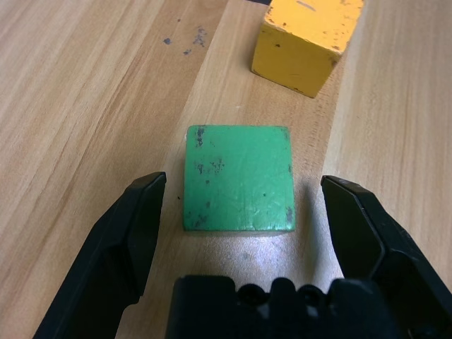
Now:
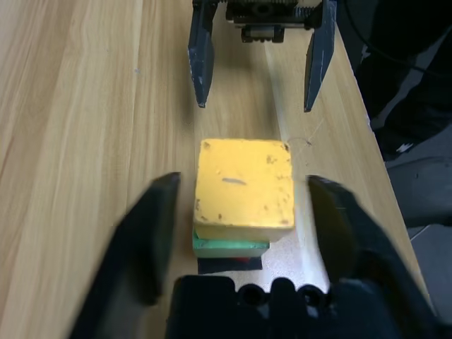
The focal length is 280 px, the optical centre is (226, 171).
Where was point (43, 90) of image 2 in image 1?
out of view
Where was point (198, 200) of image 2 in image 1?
moved
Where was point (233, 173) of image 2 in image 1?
moved
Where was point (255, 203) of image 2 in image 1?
moved
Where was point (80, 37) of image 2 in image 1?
out of view
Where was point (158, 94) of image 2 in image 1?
out of view
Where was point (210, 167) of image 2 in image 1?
moved
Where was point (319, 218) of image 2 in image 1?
on the gripper
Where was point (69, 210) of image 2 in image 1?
out of view
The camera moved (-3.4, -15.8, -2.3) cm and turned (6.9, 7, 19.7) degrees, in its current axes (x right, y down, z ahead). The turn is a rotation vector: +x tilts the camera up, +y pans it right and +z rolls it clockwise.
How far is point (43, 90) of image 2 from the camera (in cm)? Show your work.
Match in image 1: out of view, so can't triangulate
Depth ≈ 28.1 cm
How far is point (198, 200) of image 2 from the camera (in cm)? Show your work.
Match in image 1: it moved, so can't triangulate
Depth ≈ 10.2 cm
